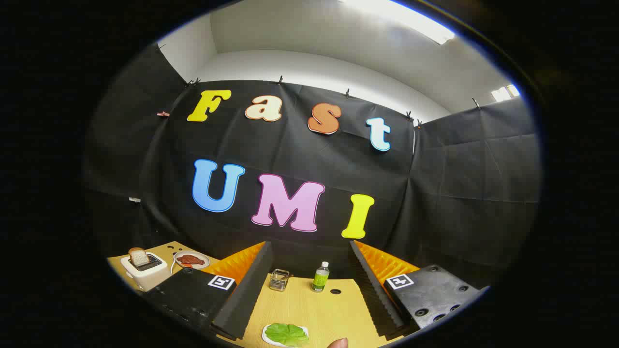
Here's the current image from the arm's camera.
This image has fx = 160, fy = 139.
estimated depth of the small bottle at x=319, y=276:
571mm.
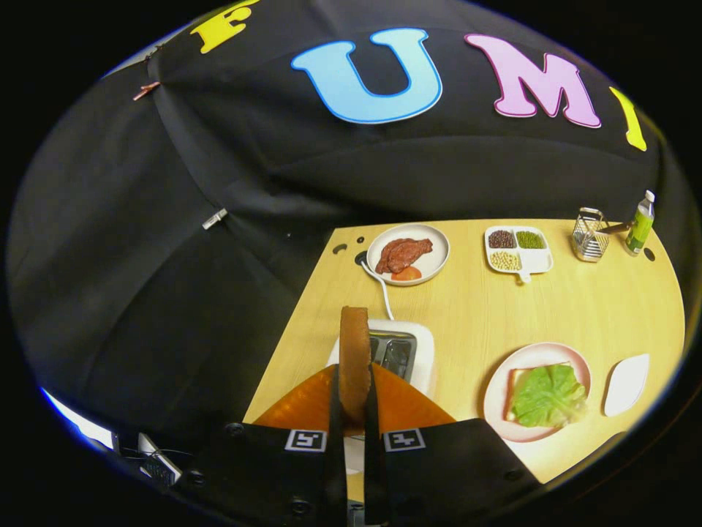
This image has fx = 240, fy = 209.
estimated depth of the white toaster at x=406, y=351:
244mm.
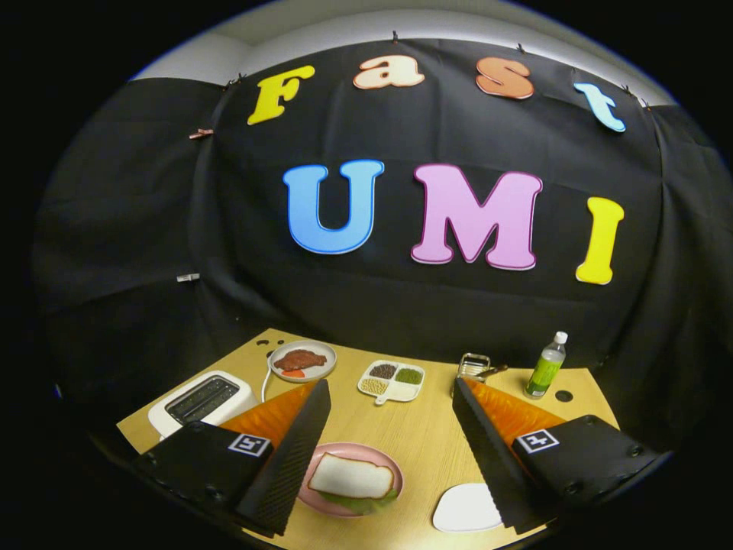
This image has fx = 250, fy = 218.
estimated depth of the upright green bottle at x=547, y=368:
423mm.
